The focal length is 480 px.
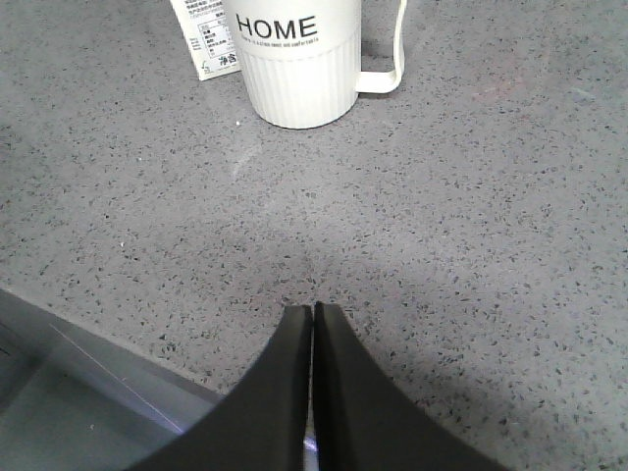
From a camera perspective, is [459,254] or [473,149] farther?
[473,149]

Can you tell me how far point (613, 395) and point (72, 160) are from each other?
0.328 metres

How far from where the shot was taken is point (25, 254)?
28.0cm

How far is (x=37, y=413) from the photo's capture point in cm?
99.6

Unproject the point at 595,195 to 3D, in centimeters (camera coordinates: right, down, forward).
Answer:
(15.3, -1.5, 26.2)

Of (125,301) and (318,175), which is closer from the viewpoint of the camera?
(125,301)

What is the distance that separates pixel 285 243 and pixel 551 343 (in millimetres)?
137

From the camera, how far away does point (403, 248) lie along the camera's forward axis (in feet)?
0.832

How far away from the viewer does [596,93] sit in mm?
309

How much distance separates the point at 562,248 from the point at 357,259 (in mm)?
102

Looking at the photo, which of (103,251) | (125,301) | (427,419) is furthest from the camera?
(103,251)

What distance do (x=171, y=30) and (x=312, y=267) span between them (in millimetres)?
266

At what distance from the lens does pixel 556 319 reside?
22.2 cm

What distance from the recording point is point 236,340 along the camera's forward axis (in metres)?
0.232

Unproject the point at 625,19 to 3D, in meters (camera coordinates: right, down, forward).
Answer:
(0.228, -0.149, 0.352)

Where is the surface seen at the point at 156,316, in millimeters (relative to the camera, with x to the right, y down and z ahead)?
(-78, 47, 246)

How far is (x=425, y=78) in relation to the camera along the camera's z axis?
33.5 cm

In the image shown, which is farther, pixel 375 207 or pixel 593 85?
pixel 593 85

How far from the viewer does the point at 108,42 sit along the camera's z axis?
40.2 cm

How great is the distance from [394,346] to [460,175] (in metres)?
0.113

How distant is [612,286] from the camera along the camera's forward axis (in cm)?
22.9

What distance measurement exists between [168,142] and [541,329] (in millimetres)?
246

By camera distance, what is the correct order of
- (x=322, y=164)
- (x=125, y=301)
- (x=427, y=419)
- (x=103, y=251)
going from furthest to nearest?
1. (x=322, y=164)
2. (x=103, y=251)
3. (x=125, y=301)
4. (x=427, y=419)
